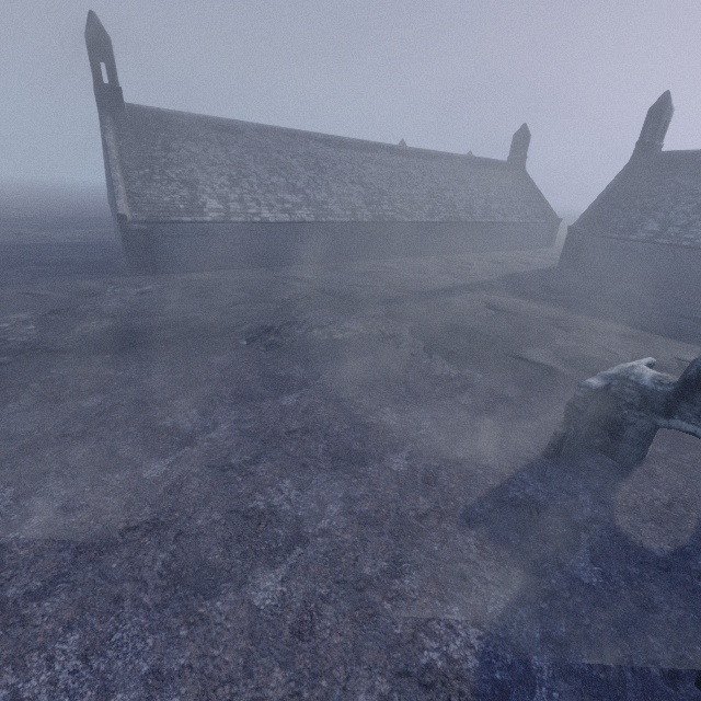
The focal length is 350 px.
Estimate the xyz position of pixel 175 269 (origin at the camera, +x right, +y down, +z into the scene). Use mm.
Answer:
(-10459, -4820, 20984)

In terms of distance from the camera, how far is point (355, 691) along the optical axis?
386 cm

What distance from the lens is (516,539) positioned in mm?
5699

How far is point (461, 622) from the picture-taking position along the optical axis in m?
4.54

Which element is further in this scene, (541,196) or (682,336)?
(541,196)

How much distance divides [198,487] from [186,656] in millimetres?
2622

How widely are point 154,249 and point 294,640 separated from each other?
21065 mm

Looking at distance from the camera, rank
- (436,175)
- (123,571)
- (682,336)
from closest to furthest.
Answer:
(123,571) < (682,336) < (436,175)

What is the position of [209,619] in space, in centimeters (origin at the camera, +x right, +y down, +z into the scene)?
(-178, 339, 442)

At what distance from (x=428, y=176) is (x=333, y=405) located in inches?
1239

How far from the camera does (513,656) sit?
423 cm

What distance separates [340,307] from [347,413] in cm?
855

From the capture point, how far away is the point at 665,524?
614 cm

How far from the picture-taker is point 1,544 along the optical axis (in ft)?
16.9

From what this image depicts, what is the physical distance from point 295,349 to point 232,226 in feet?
45.1

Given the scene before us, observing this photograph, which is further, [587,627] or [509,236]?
[509,236]

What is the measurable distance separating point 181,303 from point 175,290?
231cm

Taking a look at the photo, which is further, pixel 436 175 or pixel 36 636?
pixel 436 175

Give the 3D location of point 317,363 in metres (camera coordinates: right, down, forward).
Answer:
(-1.05, 0.40, 11.05)

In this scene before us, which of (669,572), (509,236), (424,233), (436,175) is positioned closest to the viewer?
(669,572)

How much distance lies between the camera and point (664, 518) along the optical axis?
246 inches

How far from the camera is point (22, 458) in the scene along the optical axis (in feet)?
22.1

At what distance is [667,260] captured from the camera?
2414 cm
